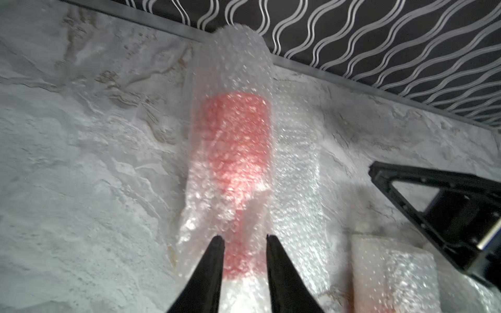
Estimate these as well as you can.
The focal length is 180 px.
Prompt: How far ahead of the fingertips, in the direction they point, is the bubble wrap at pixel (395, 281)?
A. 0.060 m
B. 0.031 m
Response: A

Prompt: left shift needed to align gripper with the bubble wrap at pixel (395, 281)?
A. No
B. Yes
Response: A

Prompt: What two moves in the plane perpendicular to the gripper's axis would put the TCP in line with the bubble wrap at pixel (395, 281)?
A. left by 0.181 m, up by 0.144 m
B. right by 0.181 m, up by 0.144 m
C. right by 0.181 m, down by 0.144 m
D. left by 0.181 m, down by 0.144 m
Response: C

